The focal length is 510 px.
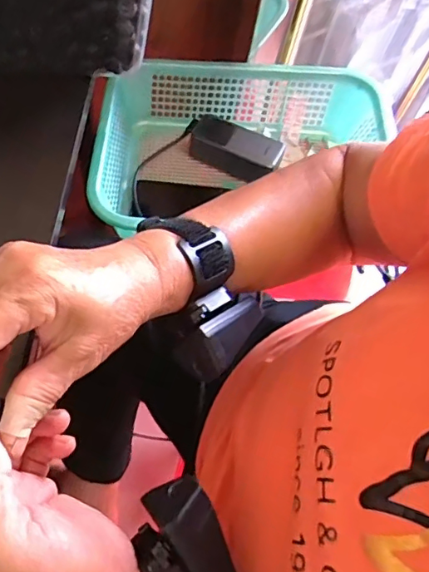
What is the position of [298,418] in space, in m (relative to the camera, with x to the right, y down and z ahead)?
(0.040, 0.068, 0.286)

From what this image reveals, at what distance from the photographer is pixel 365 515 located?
0.761ft

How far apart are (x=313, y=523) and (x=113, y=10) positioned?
1.210 feet

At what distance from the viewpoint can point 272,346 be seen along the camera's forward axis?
435mm

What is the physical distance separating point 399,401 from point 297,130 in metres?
0.65

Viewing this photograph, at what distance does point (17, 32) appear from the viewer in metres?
0.39

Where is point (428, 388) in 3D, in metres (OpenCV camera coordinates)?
(0.084, 0.041, 0.233)

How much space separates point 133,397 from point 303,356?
0.32m

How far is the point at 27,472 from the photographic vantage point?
0.28 m

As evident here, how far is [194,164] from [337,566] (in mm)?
619

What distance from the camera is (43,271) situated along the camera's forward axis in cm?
22.8

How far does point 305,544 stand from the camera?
253 millimetres

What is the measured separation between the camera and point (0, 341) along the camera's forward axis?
21.5cm

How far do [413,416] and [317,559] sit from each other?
7.6cm

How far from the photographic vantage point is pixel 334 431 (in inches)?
10.09

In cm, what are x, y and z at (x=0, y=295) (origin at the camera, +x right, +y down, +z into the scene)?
(-9.9, 0.4, 21.7)

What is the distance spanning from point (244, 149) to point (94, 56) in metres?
0.34

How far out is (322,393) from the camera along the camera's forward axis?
271mm
